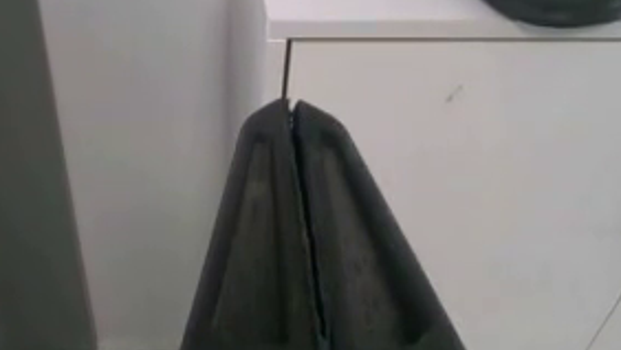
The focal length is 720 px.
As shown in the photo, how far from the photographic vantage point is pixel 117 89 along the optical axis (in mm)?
734

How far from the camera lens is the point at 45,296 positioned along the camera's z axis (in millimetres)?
688

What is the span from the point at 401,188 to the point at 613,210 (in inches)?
5.89

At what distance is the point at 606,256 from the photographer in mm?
536

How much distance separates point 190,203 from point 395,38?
521 mm

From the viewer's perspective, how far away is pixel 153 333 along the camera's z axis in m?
1.023

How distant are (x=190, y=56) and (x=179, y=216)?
0.235 metres

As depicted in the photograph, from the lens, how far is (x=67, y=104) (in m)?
0.741

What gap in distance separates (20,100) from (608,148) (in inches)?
17.76

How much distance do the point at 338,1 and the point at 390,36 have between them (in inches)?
1.31

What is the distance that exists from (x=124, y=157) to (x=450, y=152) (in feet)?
1.510

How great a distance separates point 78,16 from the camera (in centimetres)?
67.2

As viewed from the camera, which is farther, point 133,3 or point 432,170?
point 133,3

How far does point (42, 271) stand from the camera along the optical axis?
677 mm

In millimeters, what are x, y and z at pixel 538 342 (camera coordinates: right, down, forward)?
(182, 135, 609)

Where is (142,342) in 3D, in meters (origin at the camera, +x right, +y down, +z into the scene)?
(-0.248, 0.244, 1.037)

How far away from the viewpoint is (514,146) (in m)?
0.448

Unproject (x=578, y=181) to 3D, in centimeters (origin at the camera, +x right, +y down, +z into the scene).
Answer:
(16.7, 0.4, 47.7)

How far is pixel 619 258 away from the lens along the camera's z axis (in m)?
0.540

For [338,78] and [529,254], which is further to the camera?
[529,254]

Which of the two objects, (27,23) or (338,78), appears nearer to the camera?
(338,78)
